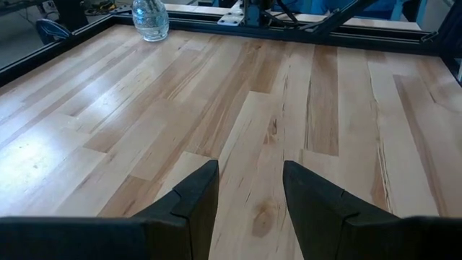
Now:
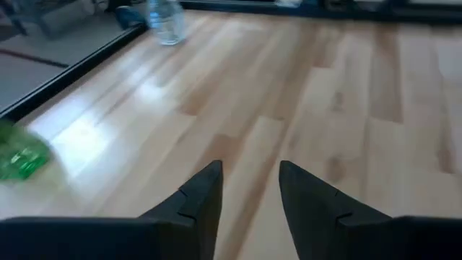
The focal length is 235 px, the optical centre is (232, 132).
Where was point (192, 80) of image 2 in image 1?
[112, 107]
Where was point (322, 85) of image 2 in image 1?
[257, 112]
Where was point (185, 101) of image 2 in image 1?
[98, 134]
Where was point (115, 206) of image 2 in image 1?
out of view
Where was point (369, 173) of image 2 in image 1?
hidden
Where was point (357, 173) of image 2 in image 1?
[287, 223]
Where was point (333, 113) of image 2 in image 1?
[266, 145]
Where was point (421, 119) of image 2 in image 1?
[357, 150]
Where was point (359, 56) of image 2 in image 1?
[298, 79]
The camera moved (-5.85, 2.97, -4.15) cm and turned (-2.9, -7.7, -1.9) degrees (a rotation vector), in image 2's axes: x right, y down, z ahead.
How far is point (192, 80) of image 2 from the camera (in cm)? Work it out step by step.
Same point in image 1: (112, 107)
Lens distortion: small
Corrected for the turn = (112, 107) rotated by (2.9, 7.7, 1.9) degrees = (150, 93)
Shift in x = 150 - 192 = -42 px
Pixels from centre = 150 - 232 = -82 px
Depth = (focal length * move right - pixels from centre * move ahead) / shift = (235 * (-5.85) - (-82) * (-4.15)) / (-42) = (-1374.75 - 340.3) / (-42) = -1715.05 / (-42) = 40.8 cm
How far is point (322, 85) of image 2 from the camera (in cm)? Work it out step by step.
Same point in image 1: (257, 112)
Lens distortion: small
Corrected for the turn = (257, 112) rotated by (2.9, 7.7, 1.9) degrees = (291, 101)
Shift in x = 291 - 322 = -31 px
Pixels from centre = 291 - 232 = 59 px
Depth = (focal length * move right - pixels from centre * move ahead) / shift = (235 * (-5.85) - 59 * (-4.15)) / (-31) = (-1374.75 - (-244.85)) / (-31) = -1129.9 / (-31) = 36.4 cm
